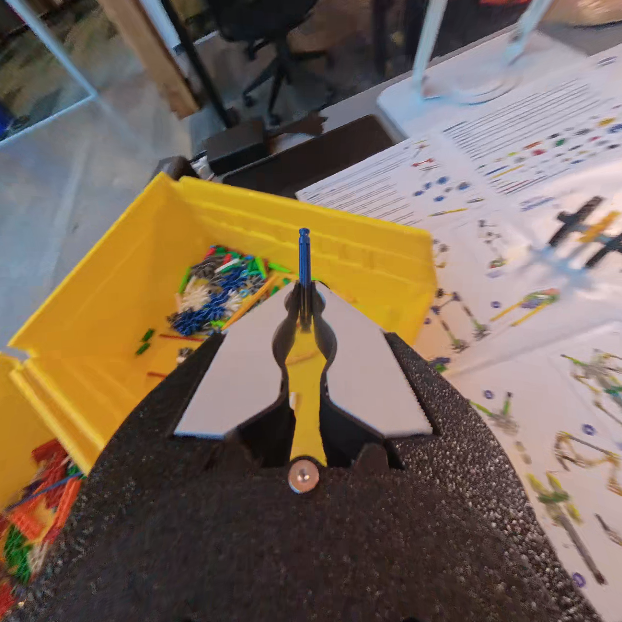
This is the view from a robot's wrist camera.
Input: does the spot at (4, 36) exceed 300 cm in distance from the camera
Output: yes
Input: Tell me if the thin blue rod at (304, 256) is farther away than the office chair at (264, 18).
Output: no
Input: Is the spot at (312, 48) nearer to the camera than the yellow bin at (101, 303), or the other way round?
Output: the yellow bin at (101, 303)
